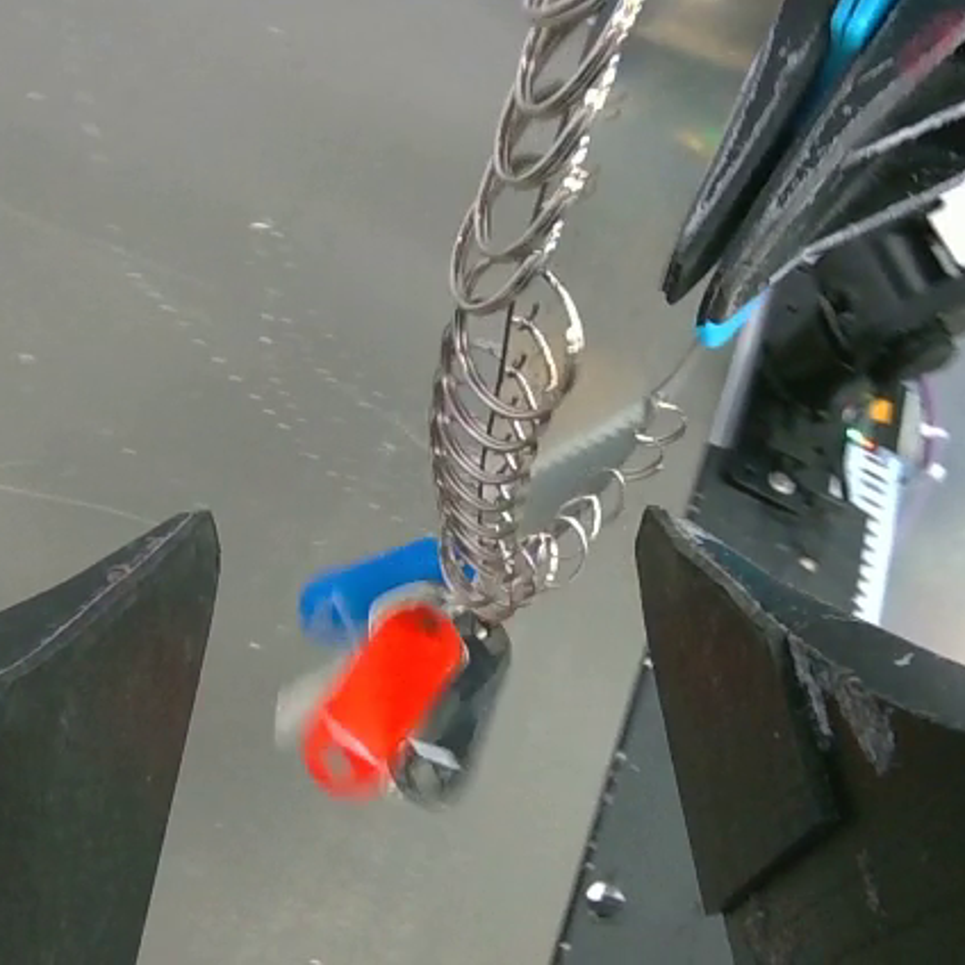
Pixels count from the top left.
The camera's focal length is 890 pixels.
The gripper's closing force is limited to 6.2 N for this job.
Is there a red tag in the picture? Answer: Yes, there is.
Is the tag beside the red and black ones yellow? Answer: No, it's blue.
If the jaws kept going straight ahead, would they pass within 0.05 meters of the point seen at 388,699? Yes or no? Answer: no
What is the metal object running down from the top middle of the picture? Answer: It is a coiled metal wire, like a stretched spring.
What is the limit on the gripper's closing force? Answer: 6.2 N
